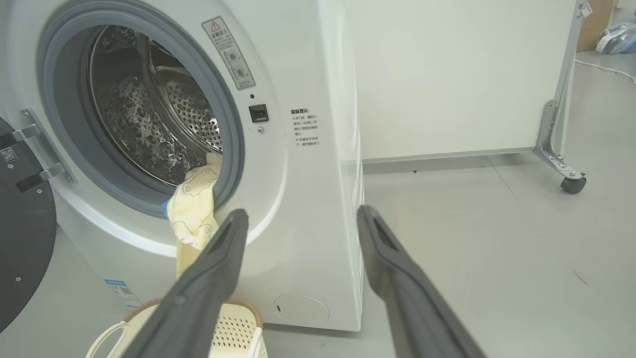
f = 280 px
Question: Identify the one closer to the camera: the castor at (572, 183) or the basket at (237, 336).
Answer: the basket

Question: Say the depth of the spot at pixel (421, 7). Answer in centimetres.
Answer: approx. 74.3 centimetres

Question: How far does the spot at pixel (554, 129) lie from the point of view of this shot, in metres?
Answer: approx. 0.889 metres

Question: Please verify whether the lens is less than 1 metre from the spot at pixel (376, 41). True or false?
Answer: true

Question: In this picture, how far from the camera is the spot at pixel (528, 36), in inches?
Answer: approx. 29.7 inches

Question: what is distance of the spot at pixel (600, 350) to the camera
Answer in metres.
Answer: approx. 0.472 metres

